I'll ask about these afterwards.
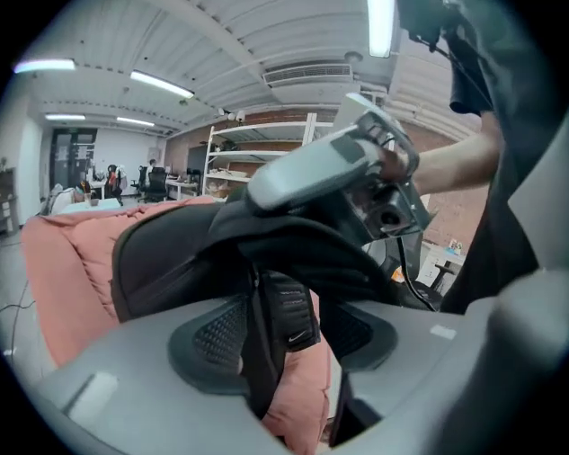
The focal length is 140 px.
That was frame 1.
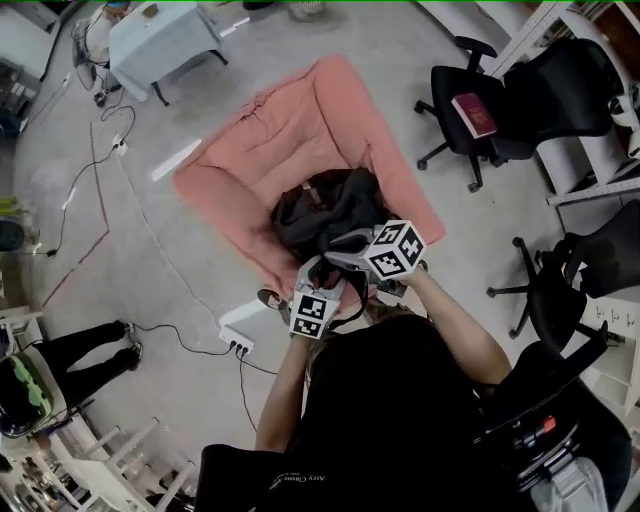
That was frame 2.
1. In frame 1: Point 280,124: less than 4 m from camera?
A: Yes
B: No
A: Yes
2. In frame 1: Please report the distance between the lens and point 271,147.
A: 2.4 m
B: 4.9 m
A: 2.4 m
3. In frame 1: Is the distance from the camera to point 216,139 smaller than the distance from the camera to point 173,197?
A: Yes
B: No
A: Yes
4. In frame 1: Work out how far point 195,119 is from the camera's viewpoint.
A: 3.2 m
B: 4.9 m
A: 3.2 m
